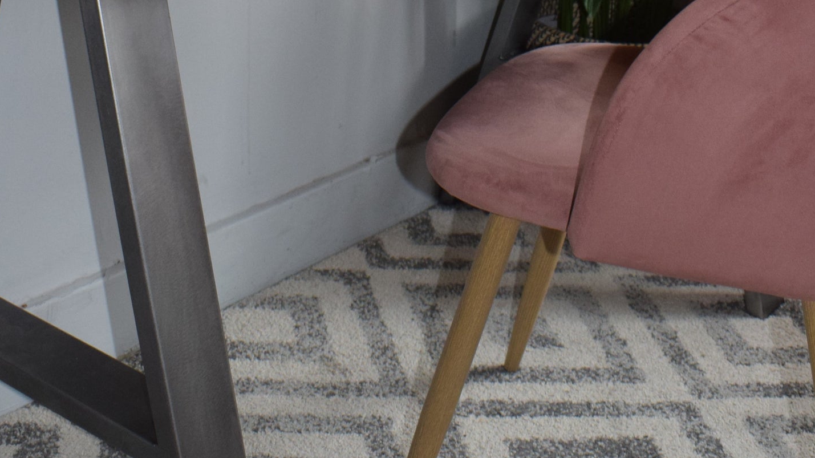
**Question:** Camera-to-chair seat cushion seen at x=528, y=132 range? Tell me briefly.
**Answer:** Approximately 2.13 meters.

